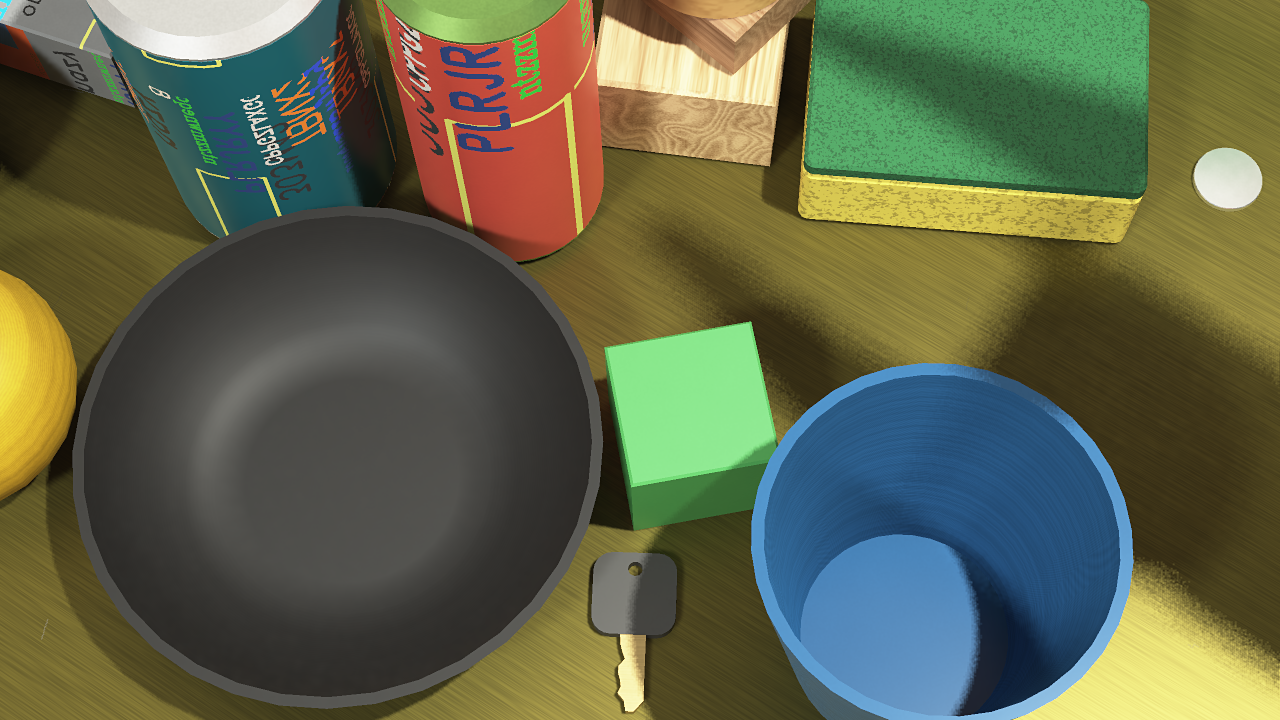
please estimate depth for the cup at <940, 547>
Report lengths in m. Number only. 0.590
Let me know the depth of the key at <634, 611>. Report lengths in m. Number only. 0.585
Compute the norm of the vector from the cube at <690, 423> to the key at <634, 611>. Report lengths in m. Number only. 0.057
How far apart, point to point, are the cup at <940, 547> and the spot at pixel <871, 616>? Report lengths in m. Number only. 0.028
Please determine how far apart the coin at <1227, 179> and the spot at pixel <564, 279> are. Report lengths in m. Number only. 0.197
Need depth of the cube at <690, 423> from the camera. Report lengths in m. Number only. 0.566
